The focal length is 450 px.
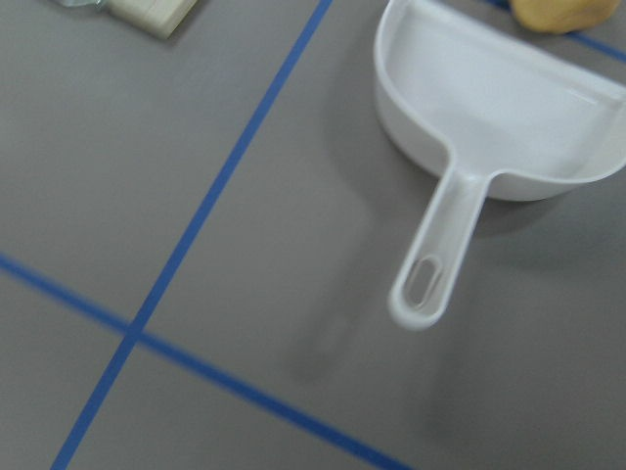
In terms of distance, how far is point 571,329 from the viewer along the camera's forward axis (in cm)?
32.6

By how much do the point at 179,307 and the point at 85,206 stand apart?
0.377 feet

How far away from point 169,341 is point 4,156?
0.212m

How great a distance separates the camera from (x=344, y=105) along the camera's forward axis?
381 millimetres

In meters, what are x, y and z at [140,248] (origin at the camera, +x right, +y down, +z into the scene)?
(-0.133, 0.008, 0.349)

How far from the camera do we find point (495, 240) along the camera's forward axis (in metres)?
0.346

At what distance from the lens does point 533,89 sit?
38.6 centimetres

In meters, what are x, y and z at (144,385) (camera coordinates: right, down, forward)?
(-0.119, 0.104, 0.319)

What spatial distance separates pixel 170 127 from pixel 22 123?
12.6 cm

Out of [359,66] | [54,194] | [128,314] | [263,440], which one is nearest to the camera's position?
[263,440]

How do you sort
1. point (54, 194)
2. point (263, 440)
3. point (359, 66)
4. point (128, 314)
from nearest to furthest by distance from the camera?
point (263, 440), point (128, 314), point (54, 194), point (359, 66)

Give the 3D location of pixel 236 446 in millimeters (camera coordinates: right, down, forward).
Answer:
(-52, 141, 307)

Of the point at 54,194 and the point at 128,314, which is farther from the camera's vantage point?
the point at 54,194

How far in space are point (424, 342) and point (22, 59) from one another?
0.415 metres

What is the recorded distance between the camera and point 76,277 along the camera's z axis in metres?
0.343

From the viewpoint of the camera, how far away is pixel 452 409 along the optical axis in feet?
1.020

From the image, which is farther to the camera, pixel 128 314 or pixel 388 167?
pixel 388 167

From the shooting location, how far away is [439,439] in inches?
12.03

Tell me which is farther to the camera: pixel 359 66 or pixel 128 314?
pixel 359 66

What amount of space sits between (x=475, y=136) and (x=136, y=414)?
333mm

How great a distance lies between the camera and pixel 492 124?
1.238 feet

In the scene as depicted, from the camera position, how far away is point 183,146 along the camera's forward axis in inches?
14.71

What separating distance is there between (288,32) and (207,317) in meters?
0.256
